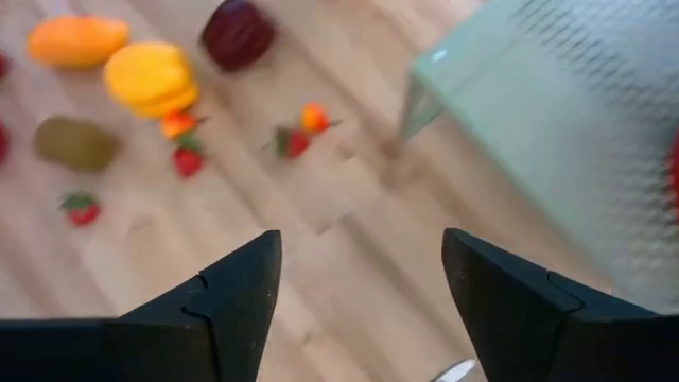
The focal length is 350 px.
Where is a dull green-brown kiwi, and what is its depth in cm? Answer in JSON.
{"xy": [74, 143], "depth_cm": 36.2}
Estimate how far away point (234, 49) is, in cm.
37.1
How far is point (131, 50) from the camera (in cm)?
35.7
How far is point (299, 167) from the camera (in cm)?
39.1
